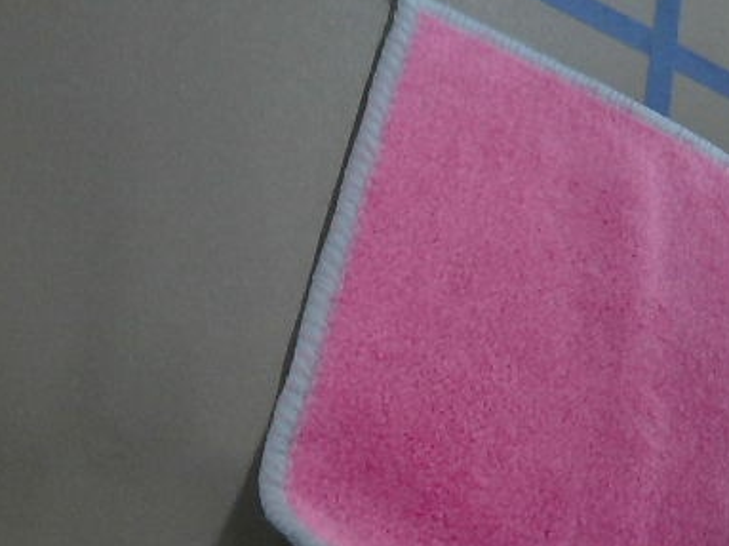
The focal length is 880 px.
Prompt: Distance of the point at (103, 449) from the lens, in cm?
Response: Estimated at 19.1 cm.

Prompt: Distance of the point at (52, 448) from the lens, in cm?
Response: Estimated at 18.7 cm.

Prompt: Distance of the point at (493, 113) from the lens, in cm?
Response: Estimated at 24.9 cm.

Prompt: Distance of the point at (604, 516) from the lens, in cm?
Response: Estimated at 23.2 cm.

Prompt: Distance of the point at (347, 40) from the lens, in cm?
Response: Estimated at 23.9 cm.

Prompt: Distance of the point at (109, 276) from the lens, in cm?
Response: Estimated at 20.0 cm.

